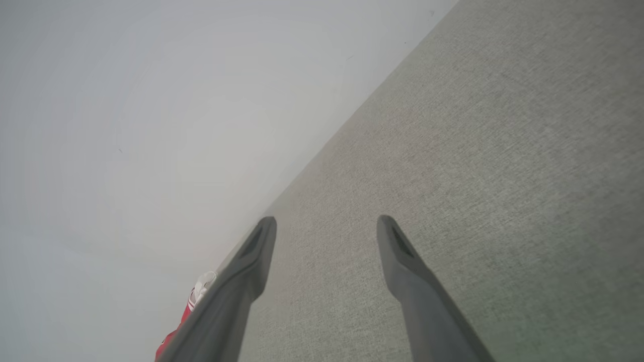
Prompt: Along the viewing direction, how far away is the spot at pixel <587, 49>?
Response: 5.7 inches

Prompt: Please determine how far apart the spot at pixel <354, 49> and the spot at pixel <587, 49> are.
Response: 16.3 inches

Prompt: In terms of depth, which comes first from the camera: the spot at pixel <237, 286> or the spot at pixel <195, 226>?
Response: The spot at pixel <237, 286>

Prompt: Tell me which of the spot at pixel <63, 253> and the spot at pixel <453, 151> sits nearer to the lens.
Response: The spot at pixel <453, 151>

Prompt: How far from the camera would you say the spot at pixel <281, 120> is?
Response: 23.2 inches

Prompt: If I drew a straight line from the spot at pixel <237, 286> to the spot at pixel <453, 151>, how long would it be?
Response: 7.1 inches

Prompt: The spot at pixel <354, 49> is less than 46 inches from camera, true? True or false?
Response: True

